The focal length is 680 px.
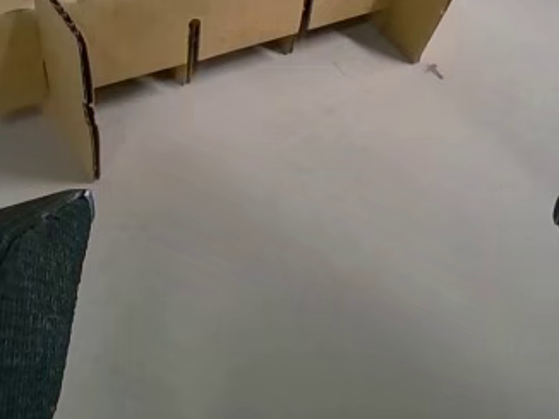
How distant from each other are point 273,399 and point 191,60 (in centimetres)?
11.6

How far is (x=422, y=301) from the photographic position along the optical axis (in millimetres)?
178

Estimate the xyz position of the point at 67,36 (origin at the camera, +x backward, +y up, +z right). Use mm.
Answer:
(-168, 44, -54)

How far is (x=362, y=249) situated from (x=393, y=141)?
1.98 inches

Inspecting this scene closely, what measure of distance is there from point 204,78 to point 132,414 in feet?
0.391

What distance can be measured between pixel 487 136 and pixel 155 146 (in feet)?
0.375

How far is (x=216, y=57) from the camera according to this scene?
0.234 meters

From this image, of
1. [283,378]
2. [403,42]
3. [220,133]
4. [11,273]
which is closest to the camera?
[11,273]

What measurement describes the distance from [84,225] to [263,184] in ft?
0.331

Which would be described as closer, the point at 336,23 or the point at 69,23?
the point at 69,23

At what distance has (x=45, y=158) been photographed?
18.8 centimetres

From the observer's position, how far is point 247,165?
0.664 feet

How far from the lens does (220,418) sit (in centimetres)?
14.9

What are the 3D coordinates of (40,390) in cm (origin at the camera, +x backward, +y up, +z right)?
(-8.1, -2.2, -2.9)

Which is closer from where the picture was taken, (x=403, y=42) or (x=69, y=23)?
(x=69, y=23)

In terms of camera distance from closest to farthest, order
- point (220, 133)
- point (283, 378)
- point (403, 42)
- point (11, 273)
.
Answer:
point (11, 273), point (283, 378), point (220, 133), point (403, 42)

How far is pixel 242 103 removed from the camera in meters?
0.221

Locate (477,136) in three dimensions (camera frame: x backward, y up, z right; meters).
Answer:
(-0.232, 0.025, 0.068)

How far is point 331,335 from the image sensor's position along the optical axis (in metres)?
0.167

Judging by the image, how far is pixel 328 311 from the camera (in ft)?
0.564

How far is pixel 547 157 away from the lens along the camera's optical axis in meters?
0.232

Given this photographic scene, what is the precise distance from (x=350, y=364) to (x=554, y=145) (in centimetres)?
12.5

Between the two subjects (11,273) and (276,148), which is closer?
(11,273)
